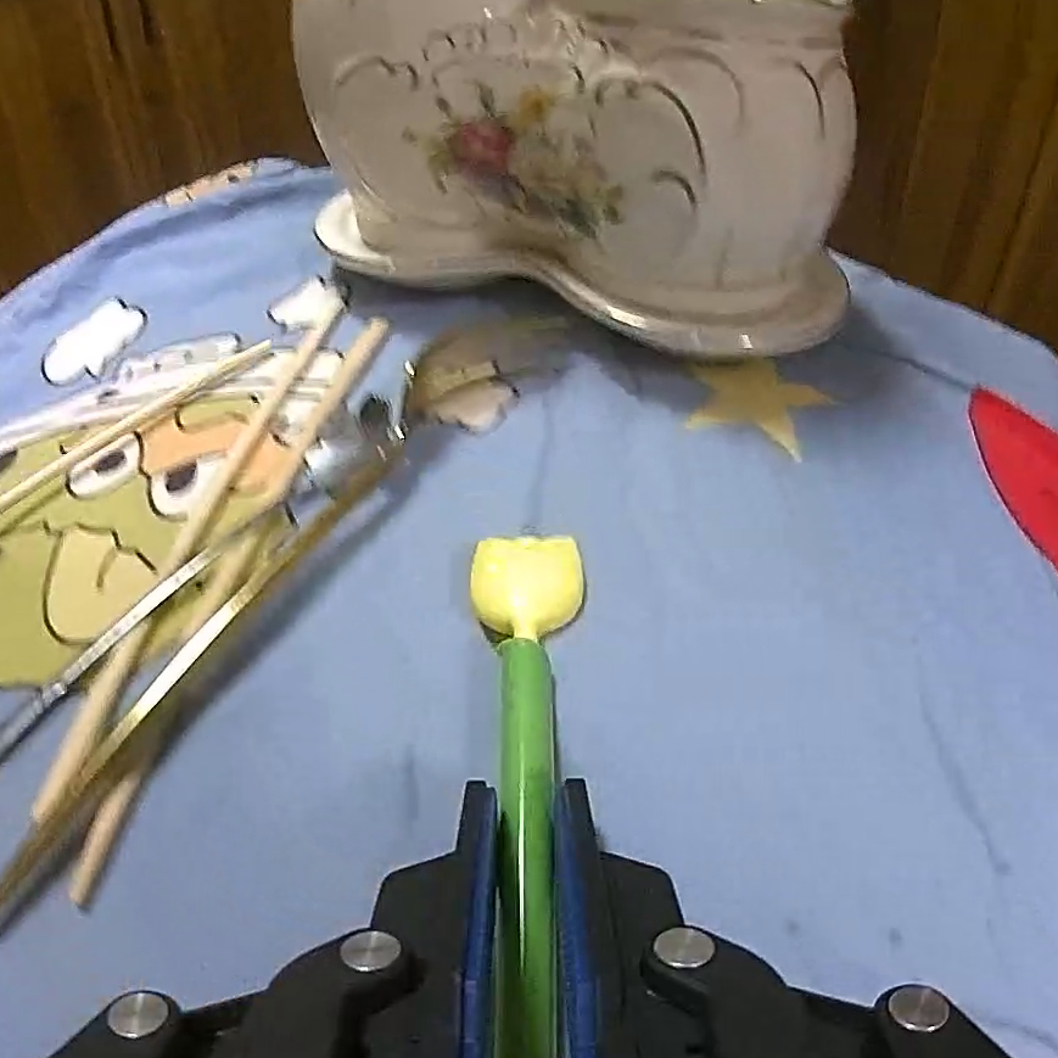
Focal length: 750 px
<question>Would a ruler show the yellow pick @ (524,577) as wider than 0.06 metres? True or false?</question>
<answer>False.</answer>
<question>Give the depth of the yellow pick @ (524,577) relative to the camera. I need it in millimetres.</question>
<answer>160</answer>
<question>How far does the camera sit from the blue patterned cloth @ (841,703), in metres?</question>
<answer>0.148</answer>
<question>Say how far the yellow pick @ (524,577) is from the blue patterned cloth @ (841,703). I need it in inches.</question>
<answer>2.9</answer>
